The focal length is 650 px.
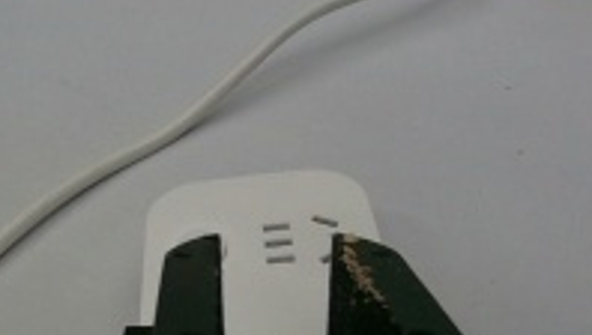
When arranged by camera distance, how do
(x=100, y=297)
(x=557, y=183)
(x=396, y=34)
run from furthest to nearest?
1. (x=396, y=34)
2. (x=557, y=183)
3. (x=100, y=297)

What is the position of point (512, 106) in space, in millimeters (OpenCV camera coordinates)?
(88, -24, 284)

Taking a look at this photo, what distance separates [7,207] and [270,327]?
139 millimetres

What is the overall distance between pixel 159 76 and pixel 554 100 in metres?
0.17

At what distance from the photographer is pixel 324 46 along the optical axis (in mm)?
328

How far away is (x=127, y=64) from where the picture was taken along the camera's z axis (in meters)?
0.33

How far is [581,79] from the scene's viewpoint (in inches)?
11.72

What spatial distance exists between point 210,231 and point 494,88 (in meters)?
0.16

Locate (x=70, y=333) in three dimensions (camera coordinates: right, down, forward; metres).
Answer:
(-0.072, 0.053, 0.196)

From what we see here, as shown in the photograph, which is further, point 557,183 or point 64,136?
point 64,136

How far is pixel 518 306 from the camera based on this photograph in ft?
0.67

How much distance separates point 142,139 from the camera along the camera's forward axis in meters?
0.28

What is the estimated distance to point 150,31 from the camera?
35.0 centimetres

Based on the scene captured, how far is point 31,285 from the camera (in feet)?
0.69

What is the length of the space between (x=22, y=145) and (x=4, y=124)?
0.02 metres

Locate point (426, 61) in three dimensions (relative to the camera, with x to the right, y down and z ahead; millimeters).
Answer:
(58, -47, 313)

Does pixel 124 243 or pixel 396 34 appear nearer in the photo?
pixel 124 243

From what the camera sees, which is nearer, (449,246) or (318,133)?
(449,246)

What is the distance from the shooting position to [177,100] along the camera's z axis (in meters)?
0.30

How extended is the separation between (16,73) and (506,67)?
0.24 m

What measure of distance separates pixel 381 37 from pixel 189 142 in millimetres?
116

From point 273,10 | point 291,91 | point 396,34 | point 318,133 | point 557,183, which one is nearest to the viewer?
point 557,183

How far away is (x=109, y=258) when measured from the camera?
221 mm
